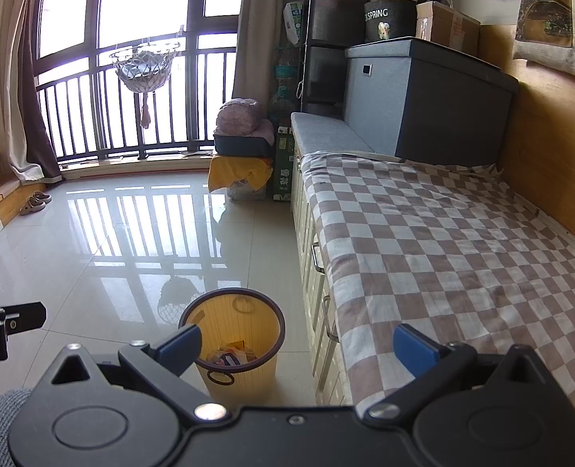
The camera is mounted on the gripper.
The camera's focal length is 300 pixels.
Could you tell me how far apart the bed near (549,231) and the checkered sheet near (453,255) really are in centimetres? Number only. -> 37.7
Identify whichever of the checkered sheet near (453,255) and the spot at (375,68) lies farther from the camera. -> spot at (375,68)
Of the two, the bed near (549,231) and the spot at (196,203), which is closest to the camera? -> bed near (549,231)
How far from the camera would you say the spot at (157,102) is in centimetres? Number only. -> 194.7
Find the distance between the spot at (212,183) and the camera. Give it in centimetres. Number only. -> 160.7
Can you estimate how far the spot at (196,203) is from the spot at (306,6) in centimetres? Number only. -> 136.3
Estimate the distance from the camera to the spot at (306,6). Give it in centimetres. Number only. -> 136.9
